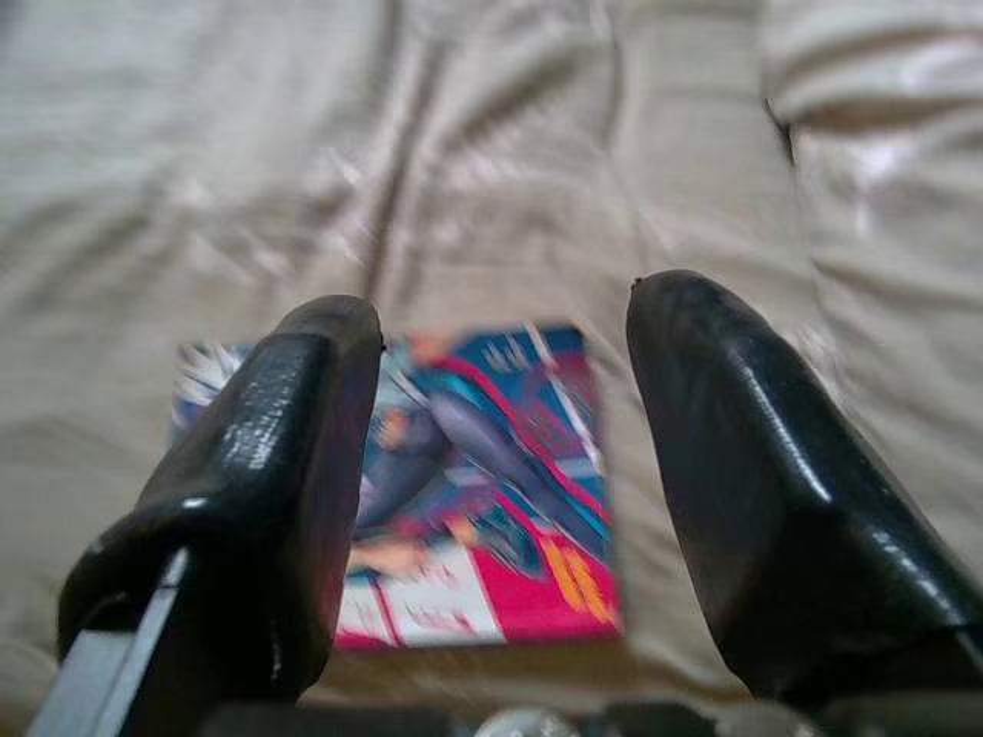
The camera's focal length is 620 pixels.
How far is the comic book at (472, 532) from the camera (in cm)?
29.7
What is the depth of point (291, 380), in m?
0.065
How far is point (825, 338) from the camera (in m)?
0.310
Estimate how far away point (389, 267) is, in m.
0.345
